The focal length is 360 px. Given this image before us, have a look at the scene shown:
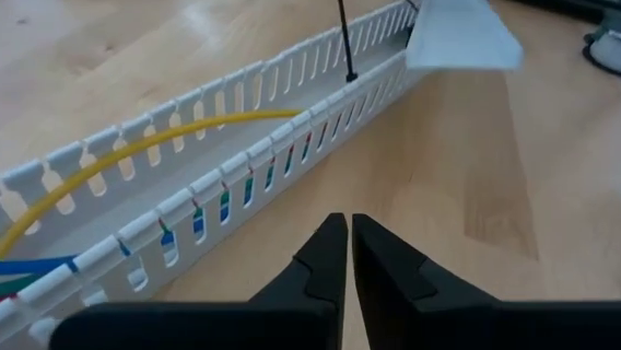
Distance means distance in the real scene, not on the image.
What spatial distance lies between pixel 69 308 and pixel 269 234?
3.45 inches

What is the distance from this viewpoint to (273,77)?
0.700 feet

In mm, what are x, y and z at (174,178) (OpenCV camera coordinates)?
(-73, 2, 192)

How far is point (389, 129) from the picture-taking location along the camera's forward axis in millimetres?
252

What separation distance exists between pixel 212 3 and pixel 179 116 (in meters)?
0.221

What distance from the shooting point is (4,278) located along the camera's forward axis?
13.4 cm

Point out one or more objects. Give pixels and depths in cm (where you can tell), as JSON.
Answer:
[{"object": "cables", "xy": [129, 151]}, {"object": "channel", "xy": [202, 144], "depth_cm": 20.2}]

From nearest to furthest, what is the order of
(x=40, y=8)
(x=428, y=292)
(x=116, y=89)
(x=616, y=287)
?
1. (x=428, y=292)
2. (x=616, y=287)
3. (x=116, y=89)
4. (x=40, y=8)

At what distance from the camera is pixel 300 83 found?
9.60 inches

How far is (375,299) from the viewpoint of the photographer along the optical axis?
80 mm

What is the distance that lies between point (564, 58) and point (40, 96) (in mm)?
499

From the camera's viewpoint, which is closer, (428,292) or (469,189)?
(428,292)

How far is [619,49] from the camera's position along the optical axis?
0.376 meters

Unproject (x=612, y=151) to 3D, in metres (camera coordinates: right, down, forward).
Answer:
(0.248, -0.019, 0.281)

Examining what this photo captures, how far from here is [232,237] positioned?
17.4cm

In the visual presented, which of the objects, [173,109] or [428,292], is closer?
[428,292]

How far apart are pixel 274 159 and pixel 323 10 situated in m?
0.266

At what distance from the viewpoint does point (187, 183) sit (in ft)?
0.626
